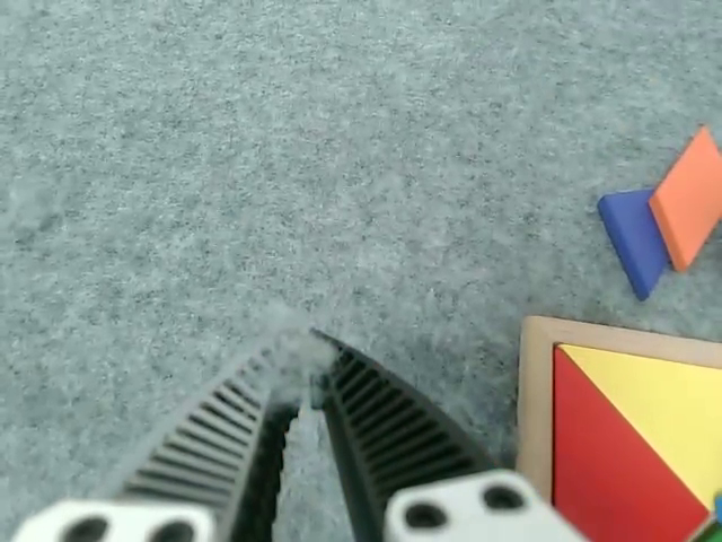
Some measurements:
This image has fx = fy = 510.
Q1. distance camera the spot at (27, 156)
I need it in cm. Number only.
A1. 21.2

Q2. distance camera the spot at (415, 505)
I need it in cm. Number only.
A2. 7.3

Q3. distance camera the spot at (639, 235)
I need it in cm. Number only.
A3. 20.3

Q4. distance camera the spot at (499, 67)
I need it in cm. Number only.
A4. 25.3

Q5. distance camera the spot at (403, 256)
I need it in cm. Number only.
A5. 20.1

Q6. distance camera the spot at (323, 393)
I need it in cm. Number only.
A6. 10.9

